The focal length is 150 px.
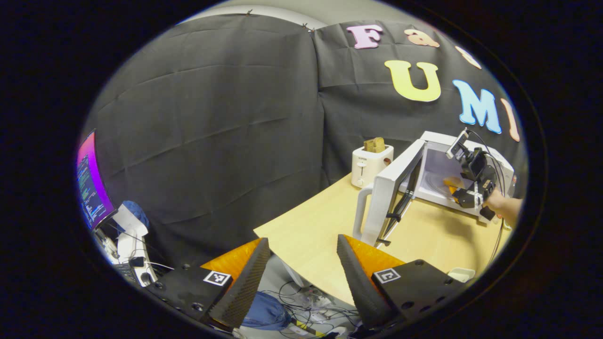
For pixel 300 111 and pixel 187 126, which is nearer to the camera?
pixel 187 126

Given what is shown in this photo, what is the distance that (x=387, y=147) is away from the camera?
2.162 ft

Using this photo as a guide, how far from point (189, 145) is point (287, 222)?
573 mm

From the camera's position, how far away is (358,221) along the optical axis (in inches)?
11.82

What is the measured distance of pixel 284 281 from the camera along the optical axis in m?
0.839

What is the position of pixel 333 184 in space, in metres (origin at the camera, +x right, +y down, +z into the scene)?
(0.149, 0.067, 0.697)

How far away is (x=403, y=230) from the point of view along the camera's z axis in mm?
353

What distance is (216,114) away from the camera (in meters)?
0.576

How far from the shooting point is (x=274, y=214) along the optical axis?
0.927 metres

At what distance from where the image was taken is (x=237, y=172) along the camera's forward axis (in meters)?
0.720

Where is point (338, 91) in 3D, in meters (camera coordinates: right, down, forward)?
(0.247, -0.626, 0.866)

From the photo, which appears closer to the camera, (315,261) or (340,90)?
(315,261)

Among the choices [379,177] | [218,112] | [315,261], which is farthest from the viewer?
[218,112]

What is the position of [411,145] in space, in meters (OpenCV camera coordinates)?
(0.317, -0.087, 0.343)

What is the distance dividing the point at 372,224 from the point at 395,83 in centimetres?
92.3

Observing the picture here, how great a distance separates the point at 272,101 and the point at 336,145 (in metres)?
0.566

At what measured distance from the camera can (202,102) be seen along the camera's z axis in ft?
1.675

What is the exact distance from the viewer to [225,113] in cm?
60.2

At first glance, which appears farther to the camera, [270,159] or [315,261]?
[270,159]

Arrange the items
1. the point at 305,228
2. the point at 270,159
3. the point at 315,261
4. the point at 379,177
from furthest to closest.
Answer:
1. the point at 270,159
2. the point at 305,228
3. the point at 315,261
4. the point at 379,177

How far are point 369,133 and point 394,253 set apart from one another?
807mm

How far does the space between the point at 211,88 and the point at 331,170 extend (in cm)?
102.6

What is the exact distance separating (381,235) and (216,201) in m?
0.743
